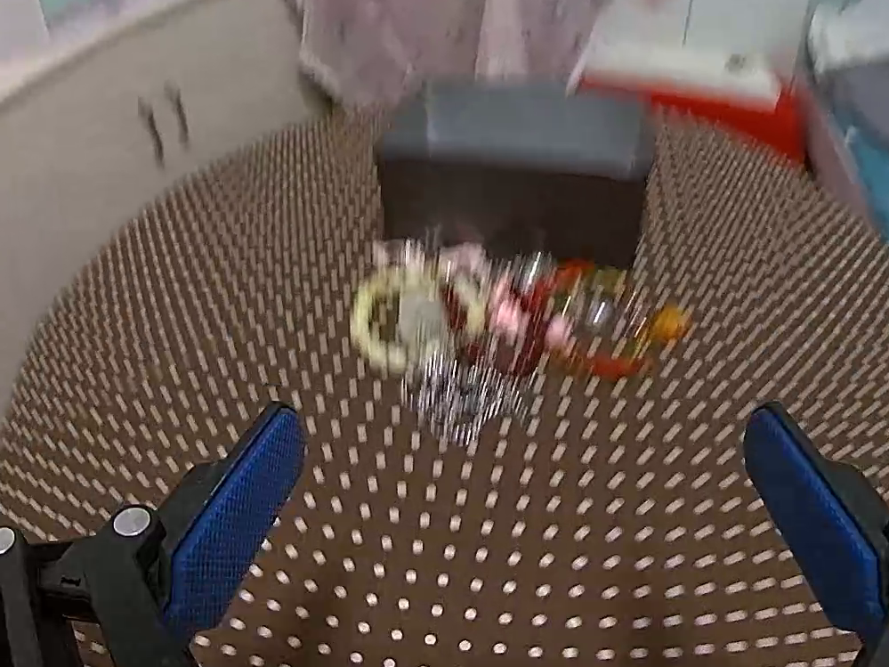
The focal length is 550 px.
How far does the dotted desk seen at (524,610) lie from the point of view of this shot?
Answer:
15.9 centimeters
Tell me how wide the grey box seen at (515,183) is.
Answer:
13.6 centimeters
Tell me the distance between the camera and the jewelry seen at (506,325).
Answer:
25.9 centimeters
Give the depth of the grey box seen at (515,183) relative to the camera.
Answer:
26.8 centimeters
